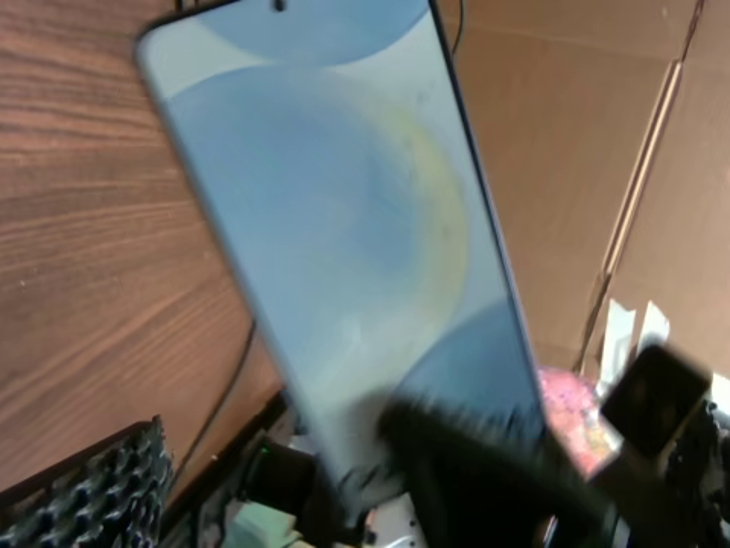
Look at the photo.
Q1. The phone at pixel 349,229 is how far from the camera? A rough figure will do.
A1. 137 millimeters

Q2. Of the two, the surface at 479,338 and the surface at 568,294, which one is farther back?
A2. the surface at 568,294

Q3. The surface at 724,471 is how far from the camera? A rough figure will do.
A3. 73 millimeters

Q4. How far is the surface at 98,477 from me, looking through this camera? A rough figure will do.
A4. 76 millimeters

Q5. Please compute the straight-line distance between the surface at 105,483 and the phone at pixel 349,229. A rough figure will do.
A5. 82 millimeters

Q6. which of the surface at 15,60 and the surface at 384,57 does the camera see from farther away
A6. the surface at 15,60

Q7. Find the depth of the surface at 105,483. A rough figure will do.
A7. 76 millimeters

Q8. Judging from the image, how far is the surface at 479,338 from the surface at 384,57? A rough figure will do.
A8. 84 millimeters

